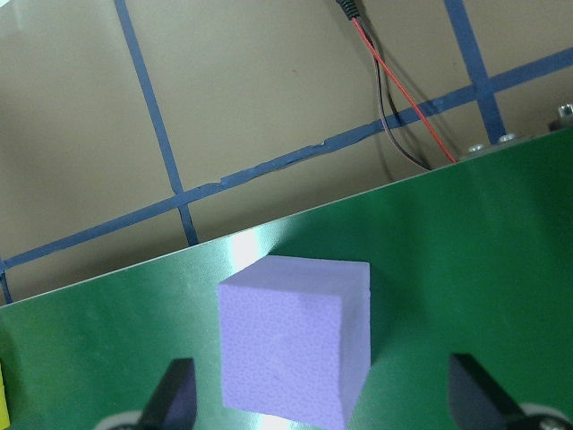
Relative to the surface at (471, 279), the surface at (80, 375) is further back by 11 centimeters.
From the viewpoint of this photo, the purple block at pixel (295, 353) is 18 centimeters away.
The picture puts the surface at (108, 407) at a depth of 30 centimeters.
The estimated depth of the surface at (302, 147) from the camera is 30 centimeters.
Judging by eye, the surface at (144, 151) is 35 centimeters from the camera.
